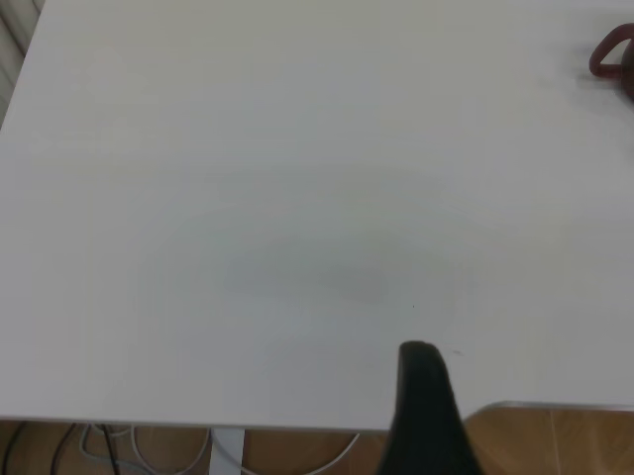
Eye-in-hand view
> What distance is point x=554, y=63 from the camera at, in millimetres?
585 millimetres.
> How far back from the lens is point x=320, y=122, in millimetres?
555 millimetres.
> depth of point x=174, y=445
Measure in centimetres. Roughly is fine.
114 centimetres.
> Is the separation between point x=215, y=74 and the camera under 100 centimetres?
Yes.
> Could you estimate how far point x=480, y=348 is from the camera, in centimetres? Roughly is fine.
46 centimetres.
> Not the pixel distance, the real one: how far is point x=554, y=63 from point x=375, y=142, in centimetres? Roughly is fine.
20 centimetres.
